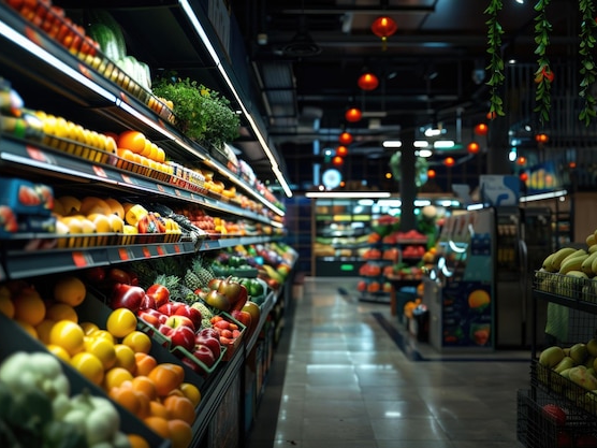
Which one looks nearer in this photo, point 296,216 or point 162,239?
point 162,239

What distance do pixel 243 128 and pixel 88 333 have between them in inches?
192

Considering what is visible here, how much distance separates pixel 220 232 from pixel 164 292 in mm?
2355

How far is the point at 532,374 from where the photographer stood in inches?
160

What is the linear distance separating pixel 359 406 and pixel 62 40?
4313 mm

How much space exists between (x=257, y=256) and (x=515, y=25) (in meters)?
5.15

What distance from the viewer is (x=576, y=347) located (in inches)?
152

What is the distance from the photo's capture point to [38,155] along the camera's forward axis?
193cm

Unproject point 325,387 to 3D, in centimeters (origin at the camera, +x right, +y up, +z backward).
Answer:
(27, -162, -649)

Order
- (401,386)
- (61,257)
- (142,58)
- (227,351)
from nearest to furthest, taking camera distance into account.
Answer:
(61,257) < (227,351) < (142,58) < (401,386)

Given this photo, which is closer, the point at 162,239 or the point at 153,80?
the point at 162,239

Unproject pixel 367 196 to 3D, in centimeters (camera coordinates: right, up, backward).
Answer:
(191, 77, -1799)

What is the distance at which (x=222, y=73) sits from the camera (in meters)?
4.40

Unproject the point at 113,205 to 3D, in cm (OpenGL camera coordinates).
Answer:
(-89, 9, -313)

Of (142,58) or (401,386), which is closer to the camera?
(142,58)

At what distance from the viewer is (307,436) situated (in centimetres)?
478

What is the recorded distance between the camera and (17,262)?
5.66 feet

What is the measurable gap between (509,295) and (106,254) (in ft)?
23.2

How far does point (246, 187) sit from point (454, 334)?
340cm

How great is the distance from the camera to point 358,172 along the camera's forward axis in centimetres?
2440

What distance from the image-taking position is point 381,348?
8824 millimetres

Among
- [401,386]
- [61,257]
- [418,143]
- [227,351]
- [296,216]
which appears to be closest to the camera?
[61,257]

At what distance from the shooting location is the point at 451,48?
37.2ft
